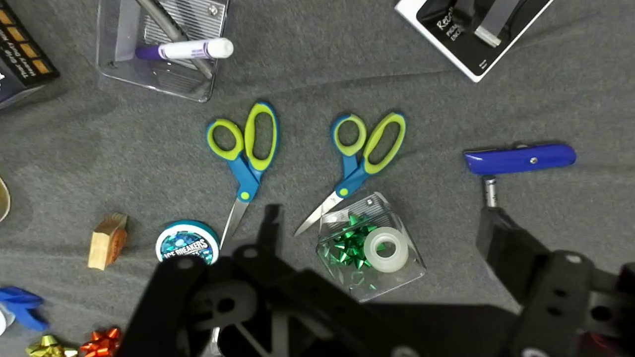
3D distance between the spot at pixel (49, 253) and the spot at pixel (552, 100) (centimeters) ... 65
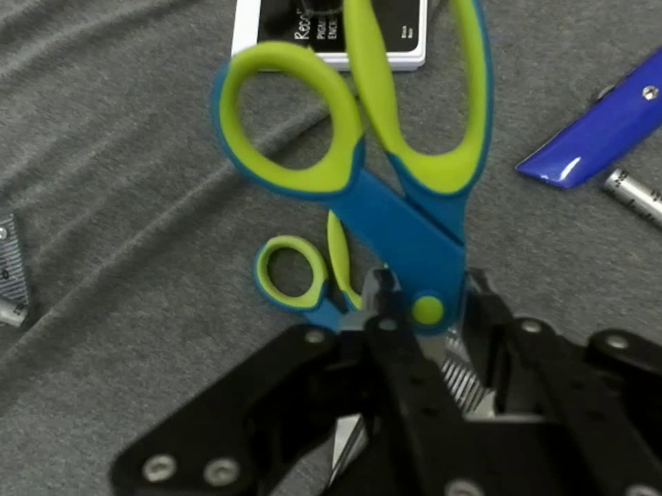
3D distance between the spot at pixel (58, 231) and the spot at pixel (385, 448) (centimeters) ... 30
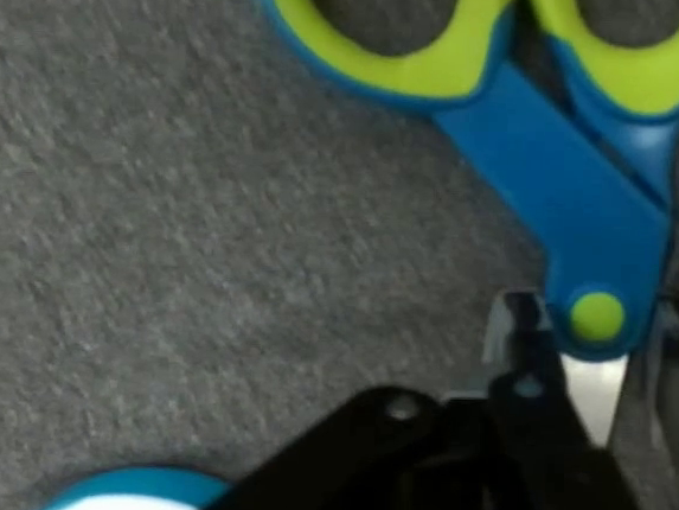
3D distance between the spot at pixel (664, 375) and the spot at pixel (486, 74) (centimeters) ... 6
